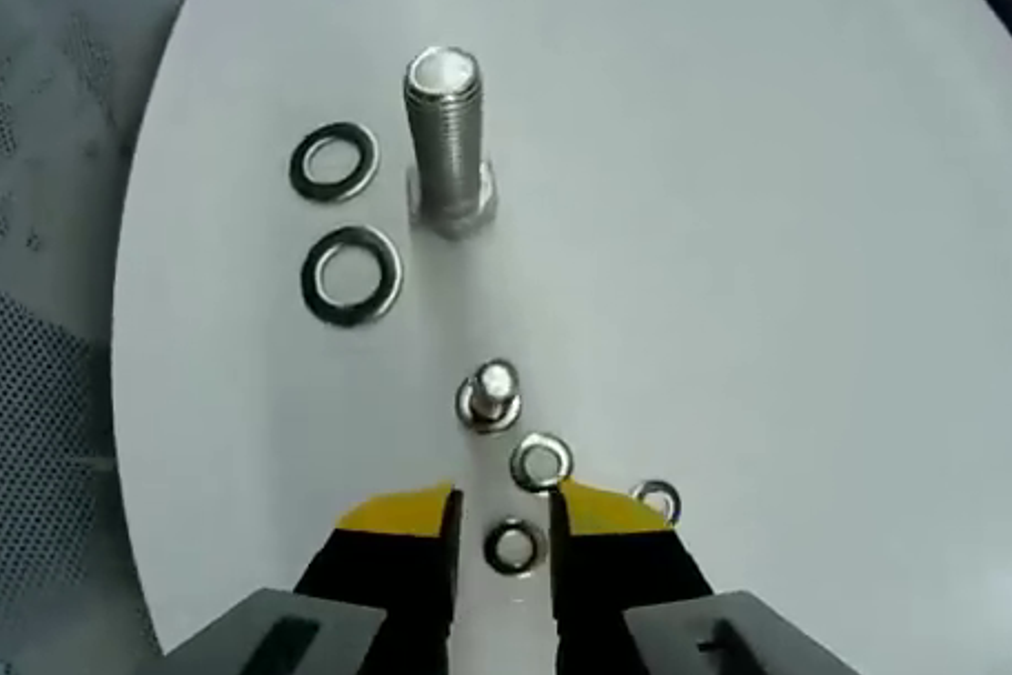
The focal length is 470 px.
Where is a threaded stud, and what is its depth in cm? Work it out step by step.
Pixel: (447, 154)
Endpoints: (413, 146), (481, 139)
Apparent size = sqrt((481 - 413)^2 + (146 - 139)^2) = 68 px
Real size: about 1.9 cm
Distance from the camera = focal length * real size / apparent size = 470 * 1.9 / 68 = 13.1 cm
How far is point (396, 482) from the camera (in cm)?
13.8
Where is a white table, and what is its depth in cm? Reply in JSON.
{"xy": [784, 147], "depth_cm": 18.3}
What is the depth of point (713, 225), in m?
0.168
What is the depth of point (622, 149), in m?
0.179
